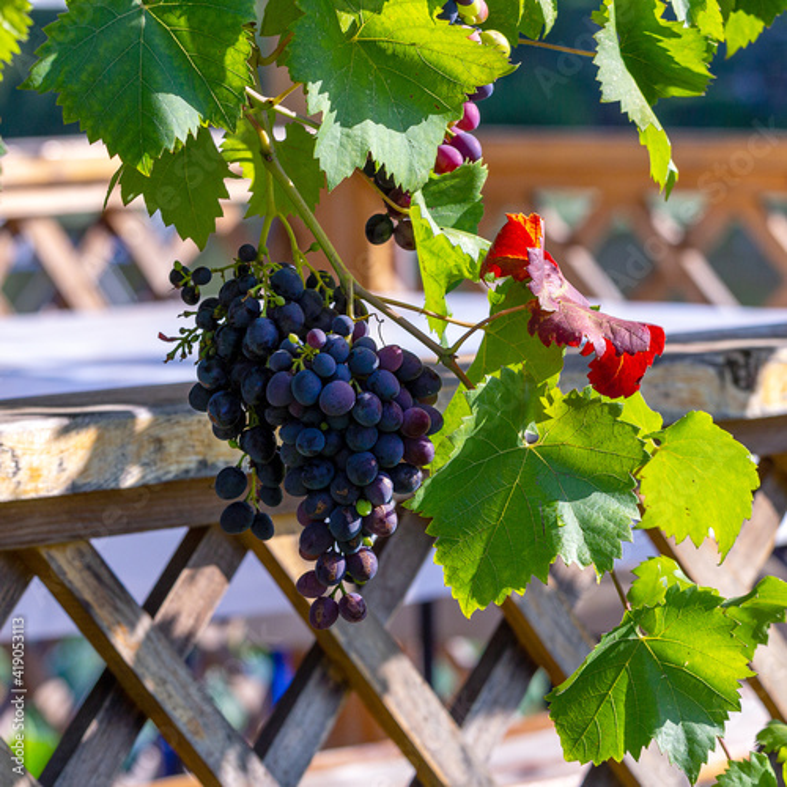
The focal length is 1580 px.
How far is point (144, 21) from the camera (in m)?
0.738
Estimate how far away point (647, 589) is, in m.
0.893
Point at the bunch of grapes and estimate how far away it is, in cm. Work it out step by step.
Position in the image: (309, 419)
Opposite edges: (246, 246), (365, 614)
Size in pixels = √((365 - 246)² + (614 - 246)²) = 387 px
Physical size ≈ 18.7 cm
Depth = focal length · physical size / size in pixels = 1580 · 18.7 / 387 = 76.3 cm
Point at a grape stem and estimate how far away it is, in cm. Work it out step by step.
Position in the image: (334, 254)
Opposite edges: (246, 115), (469, 386)
Size in pixels = √((469 - 246)² + (386 - 115)²) = 351 px
Physical size ≈ 17.8 cm
Depth = focal length · physical size / size in pixels = 1580 · 17.8 / 351 = 80.1 cm
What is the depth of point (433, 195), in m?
0.838
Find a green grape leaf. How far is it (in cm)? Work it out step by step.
Position in the image: (531, 488)
Opposite edges: (449, 583), (606, 403)
Size in pixels = √((606 - 449)² + (583 - 403)²) = 239 px
Physical size ≈ 11.7 cm
Depth = focal length · physical size / size in pixels = 1580 · 11.7 / 239 = 77.3 cm
